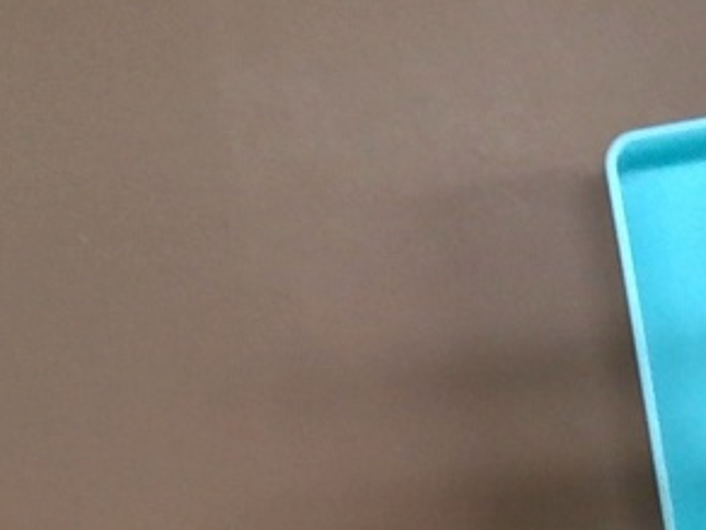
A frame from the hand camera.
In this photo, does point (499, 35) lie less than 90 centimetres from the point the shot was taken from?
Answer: yes
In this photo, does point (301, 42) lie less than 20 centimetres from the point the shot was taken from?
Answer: no
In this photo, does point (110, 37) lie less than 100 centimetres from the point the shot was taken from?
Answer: yes
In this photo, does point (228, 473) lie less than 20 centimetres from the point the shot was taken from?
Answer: no
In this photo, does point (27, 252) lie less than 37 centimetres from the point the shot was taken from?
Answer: no
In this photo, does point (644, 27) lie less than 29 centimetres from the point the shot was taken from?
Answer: no
